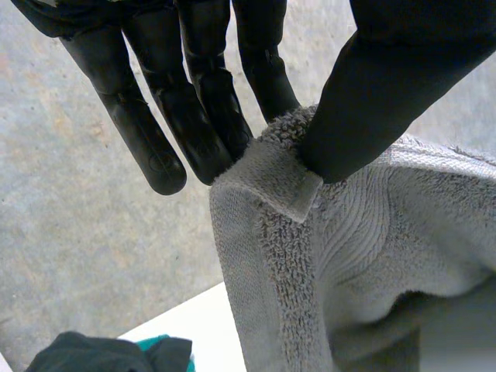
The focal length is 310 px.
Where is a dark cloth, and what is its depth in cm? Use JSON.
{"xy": [74, 352], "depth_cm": 40.2}
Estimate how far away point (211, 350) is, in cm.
49.6
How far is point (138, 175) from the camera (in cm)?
63.0
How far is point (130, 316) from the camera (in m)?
0.65
